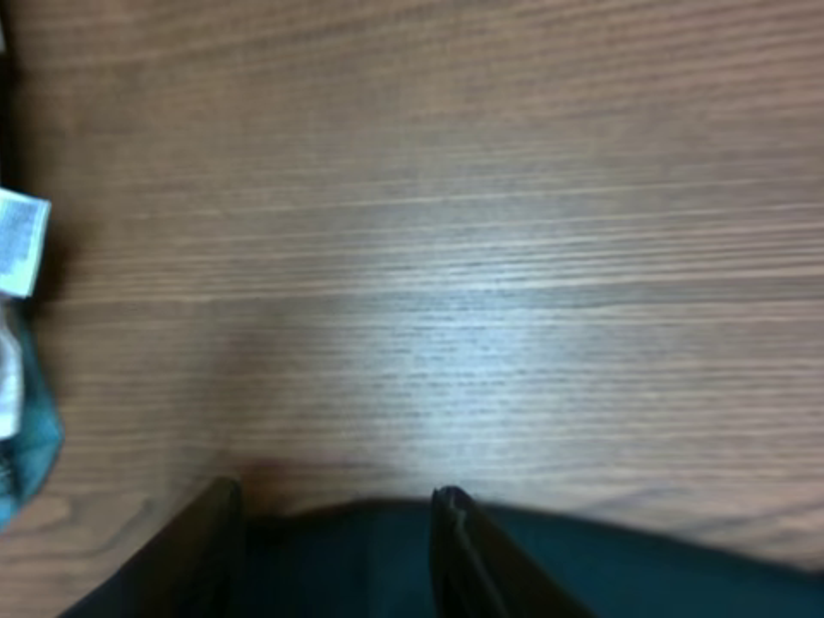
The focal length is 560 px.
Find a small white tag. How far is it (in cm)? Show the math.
Location: (18, 213)
Endpoints: (1, 290), (19, 194)
Size in pixels = sqrt((19 - 1)^2 + (290 - 194)^2) = 98 px
Real size: about 3.6 cm
Distance from the camera = focal length * real size / size in pixels = 560 * 3.6 / 98 = 20.6 cm
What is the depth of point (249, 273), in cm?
26.3
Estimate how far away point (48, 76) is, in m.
0.27
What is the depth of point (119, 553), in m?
0.25
